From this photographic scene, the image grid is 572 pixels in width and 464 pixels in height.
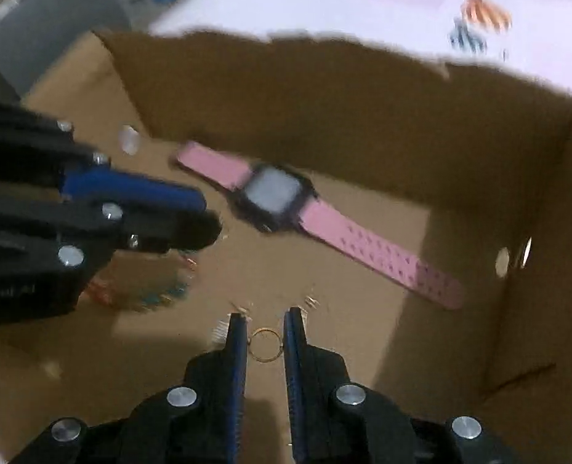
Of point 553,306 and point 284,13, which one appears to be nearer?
point 553,306

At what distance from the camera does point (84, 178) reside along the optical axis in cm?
12.6

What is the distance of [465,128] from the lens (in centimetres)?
16.8

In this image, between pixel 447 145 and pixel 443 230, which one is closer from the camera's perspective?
pixel 447 145

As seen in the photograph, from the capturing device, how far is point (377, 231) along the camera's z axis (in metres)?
0.230

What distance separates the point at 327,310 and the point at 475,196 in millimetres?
109

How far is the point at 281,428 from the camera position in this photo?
0.184 meters

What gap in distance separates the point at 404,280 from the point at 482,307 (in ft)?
0.165

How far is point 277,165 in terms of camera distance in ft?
0.816

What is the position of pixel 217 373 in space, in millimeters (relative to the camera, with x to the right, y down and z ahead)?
(-17, 36, 92)

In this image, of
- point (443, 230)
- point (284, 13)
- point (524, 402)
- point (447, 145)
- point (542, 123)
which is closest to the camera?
point (524, 402)

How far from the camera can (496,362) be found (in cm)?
16.6

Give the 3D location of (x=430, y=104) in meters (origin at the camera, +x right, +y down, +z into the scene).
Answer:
(0.070, -0.061, 0.168)

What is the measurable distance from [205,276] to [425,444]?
0.609ft

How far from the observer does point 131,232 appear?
0.115m

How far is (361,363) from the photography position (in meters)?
0.195

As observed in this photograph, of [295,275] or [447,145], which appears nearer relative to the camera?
[447,145]

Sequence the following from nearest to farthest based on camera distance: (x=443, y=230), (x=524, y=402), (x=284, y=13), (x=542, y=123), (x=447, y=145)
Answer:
(x=524, y=402) < (x=542, y=123) < (x=447, y=145) < (x=443, y=230) < (x=284, y=13)

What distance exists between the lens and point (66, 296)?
8.5 centimetres

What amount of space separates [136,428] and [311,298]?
0.157 metres

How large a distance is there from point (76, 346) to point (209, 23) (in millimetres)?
365

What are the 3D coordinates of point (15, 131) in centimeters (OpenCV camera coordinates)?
(-10.5, -4.0, 11.8)

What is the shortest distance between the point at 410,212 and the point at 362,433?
18.3 cm
